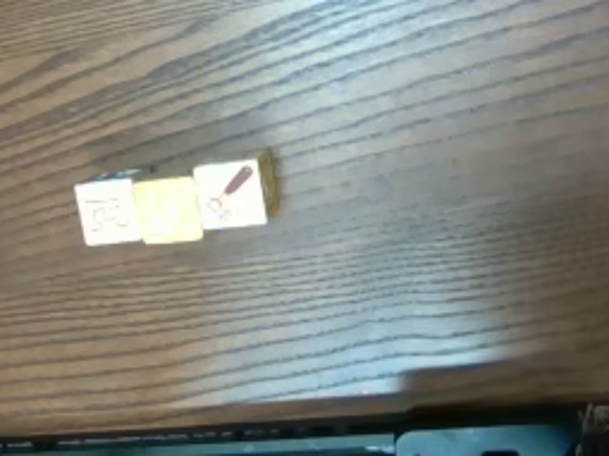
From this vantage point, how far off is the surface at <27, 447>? 0.422 m
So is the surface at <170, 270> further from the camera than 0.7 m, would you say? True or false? False
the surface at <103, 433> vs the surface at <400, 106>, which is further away The surface at <103, 433>
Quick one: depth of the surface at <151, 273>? 0.397 m
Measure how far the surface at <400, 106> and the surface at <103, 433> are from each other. 0.237 m
